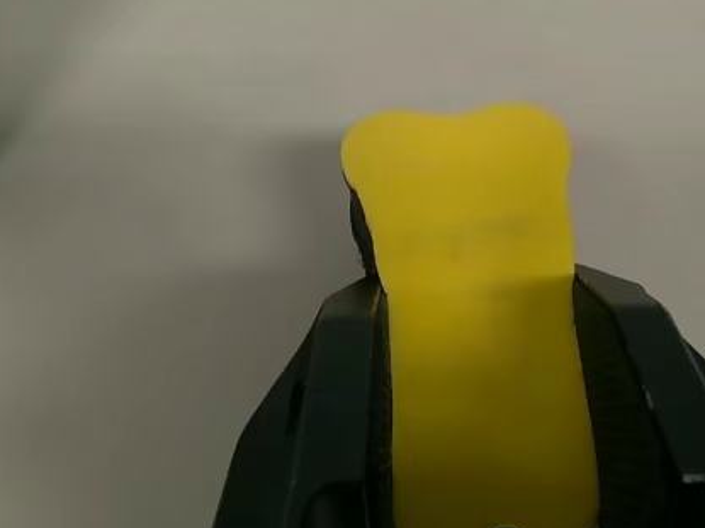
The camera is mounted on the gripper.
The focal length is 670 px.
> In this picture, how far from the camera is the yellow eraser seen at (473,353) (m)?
0.087
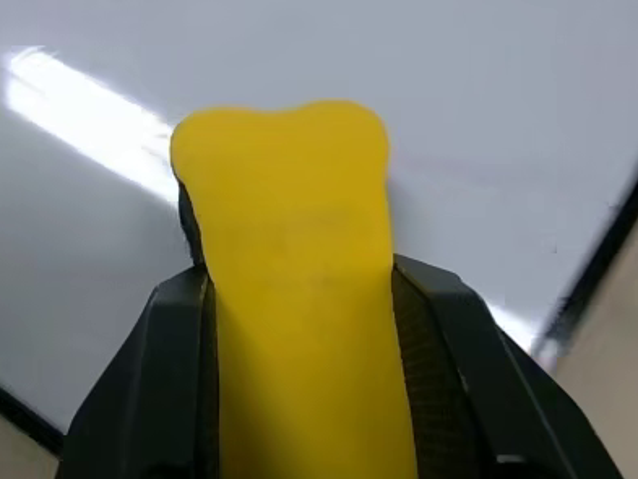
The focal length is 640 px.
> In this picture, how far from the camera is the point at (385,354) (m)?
0.095
